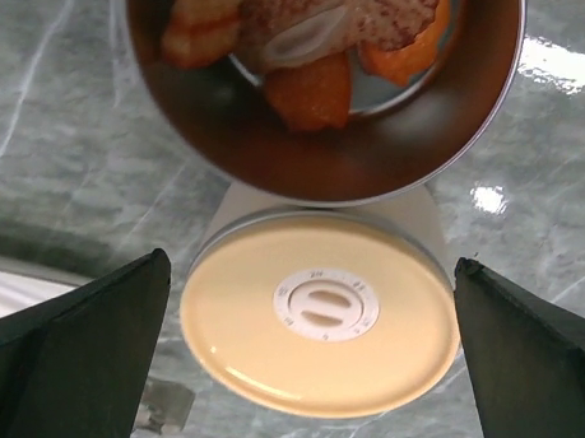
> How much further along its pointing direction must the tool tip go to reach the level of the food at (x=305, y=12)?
82 mm
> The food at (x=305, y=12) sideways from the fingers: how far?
4 mm left
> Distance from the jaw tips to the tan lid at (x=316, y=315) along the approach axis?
15 mm
